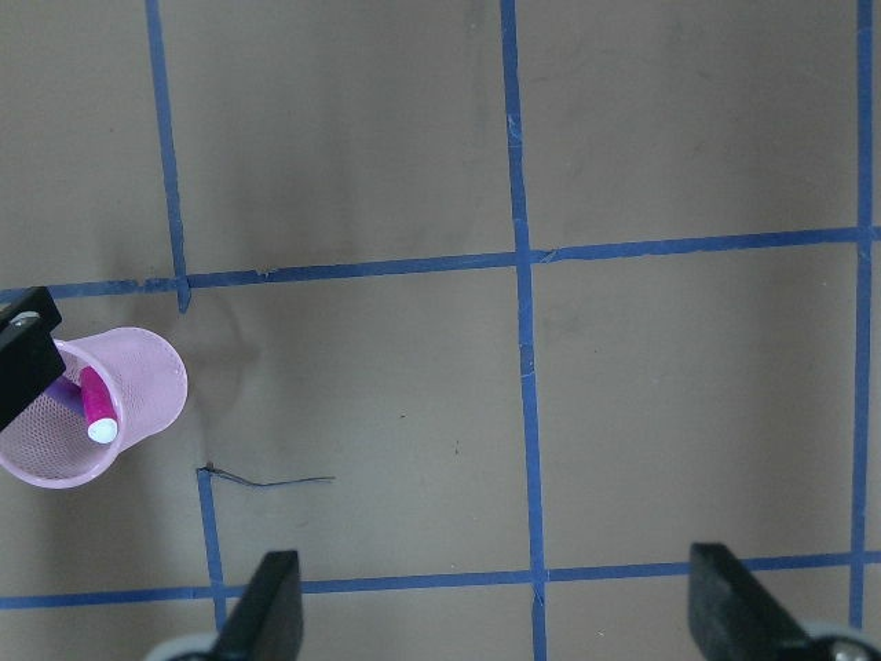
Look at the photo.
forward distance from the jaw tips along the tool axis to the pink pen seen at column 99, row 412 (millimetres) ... 212
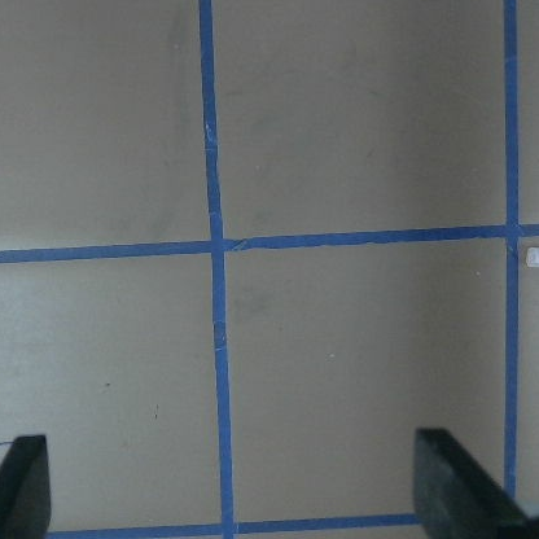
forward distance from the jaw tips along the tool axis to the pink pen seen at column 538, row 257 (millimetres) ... 323
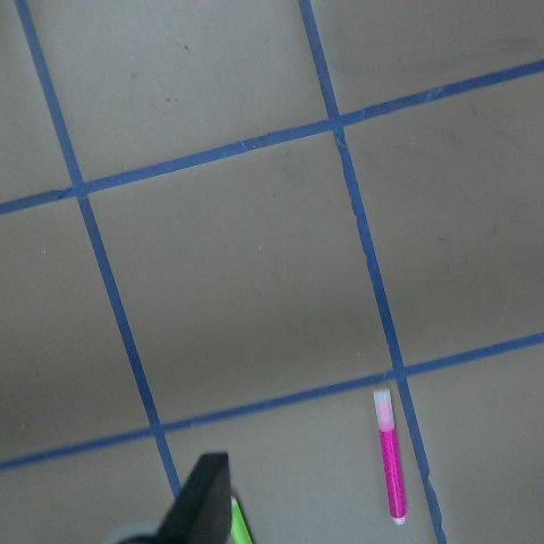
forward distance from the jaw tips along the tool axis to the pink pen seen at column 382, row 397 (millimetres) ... 325
